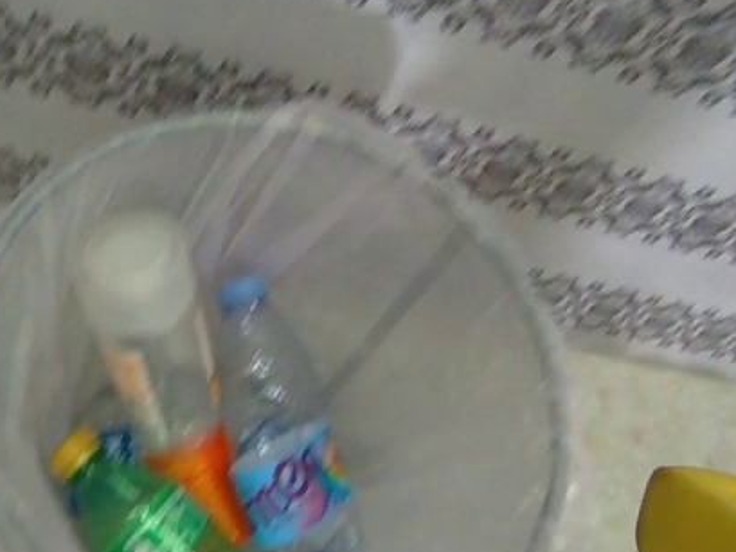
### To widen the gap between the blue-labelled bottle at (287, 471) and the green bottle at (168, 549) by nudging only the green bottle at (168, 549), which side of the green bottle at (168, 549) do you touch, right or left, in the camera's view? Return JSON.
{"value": "right"}

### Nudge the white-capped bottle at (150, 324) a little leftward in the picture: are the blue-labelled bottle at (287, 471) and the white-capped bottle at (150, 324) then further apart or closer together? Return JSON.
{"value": "further apart"}

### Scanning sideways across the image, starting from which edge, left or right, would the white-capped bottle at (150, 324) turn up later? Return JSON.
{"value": "right"}

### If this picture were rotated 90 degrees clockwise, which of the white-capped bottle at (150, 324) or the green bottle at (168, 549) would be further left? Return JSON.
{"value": "the green bottle"}

